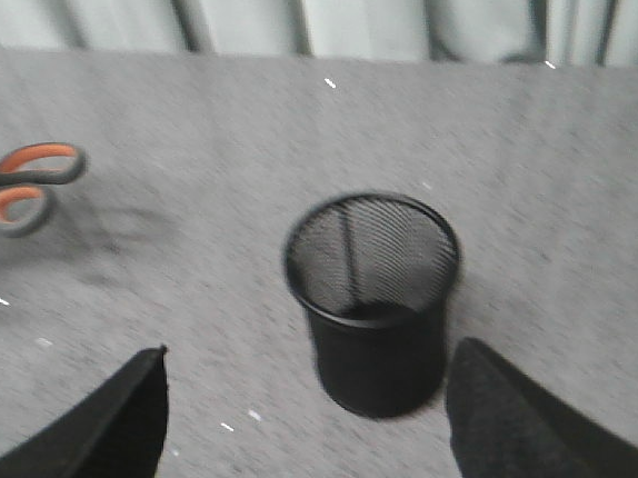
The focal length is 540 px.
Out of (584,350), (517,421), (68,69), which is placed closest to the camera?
(517,421)

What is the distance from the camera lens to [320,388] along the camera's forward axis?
0.329 meters

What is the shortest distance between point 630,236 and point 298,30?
1.304 ft

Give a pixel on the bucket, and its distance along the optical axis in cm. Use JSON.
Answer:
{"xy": [372, 297], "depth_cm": 35.0}

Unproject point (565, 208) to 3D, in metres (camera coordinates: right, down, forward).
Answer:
(0.182, -0.023, 0.409)

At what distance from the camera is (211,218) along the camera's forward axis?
0.446 m

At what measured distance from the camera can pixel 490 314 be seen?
1.158 ft

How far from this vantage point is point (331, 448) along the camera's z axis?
30.4 cm

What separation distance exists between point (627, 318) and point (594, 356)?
0.037 metres

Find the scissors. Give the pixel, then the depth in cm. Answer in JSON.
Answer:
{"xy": [20, 180], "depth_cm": 36.8}

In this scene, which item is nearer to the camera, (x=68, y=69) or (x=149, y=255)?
(x=149, y=255)

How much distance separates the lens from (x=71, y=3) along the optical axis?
26.13 inches

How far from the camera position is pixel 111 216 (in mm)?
461

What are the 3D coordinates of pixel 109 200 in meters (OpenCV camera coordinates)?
(-0.184, -0.034, 0.476)

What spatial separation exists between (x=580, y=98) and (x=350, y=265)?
310 millimetres

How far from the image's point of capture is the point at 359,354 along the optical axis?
10.64 inches

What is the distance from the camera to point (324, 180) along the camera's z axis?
46.2 centimetres

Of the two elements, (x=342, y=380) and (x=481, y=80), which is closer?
(x=342, y=380)

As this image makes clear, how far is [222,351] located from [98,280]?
0.125 m
